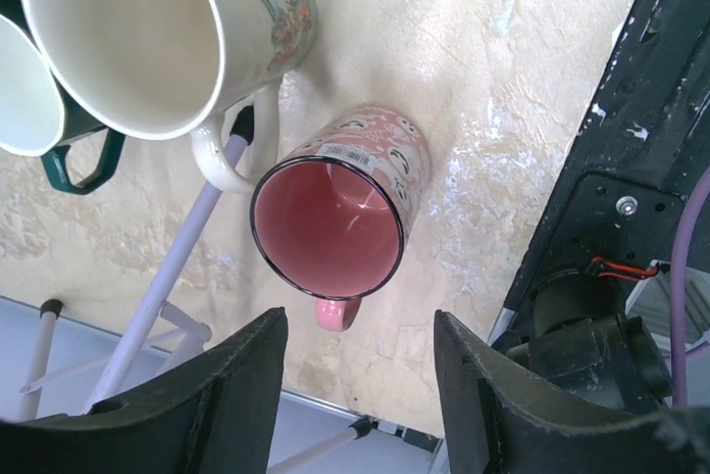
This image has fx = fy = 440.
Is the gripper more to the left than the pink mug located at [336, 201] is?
no

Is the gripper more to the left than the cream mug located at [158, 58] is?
no

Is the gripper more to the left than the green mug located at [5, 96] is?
no

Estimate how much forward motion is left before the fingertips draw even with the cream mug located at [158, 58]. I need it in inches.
6 in

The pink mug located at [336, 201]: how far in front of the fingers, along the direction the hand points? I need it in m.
0.16 m

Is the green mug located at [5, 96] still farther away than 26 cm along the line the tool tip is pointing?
no

